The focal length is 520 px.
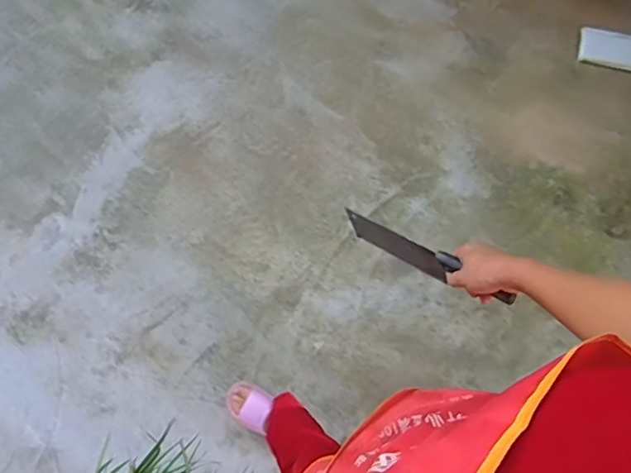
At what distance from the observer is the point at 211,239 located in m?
1.677

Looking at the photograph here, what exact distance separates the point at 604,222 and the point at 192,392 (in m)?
1.418

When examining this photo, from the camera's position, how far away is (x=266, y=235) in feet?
5.509

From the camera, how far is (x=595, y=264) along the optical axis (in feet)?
5.354

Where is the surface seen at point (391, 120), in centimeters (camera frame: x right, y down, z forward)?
(27.4, -41.9, 186.4)

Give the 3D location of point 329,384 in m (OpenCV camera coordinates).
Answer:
(0.040, 0.422, 1.468)

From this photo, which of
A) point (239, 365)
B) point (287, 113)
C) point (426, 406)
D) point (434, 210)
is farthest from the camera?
point (287, 113)

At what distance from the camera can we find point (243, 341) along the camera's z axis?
1524mm

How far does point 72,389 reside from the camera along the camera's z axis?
57.57 inches

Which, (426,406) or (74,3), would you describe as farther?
(74,3)

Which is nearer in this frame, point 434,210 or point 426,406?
point 426,406

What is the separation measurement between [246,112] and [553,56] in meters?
1.211

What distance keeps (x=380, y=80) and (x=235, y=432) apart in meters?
1.336

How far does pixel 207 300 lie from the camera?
158.6cm

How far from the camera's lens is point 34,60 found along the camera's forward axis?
78.23 inches

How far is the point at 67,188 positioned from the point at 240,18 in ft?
3.167

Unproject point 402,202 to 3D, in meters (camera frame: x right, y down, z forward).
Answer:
(0.289, -0.114, 1.720)

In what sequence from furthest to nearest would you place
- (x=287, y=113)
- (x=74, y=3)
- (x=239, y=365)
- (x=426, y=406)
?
(x=74, y=3)
(x=287, y=113)
(x=239, y=365)
(x=426, y=406)

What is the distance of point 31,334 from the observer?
151.4cm

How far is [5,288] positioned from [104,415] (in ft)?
1.727

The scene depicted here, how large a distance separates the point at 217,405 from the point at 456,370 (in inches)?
26.99

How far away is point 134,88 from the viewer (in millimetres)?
1912
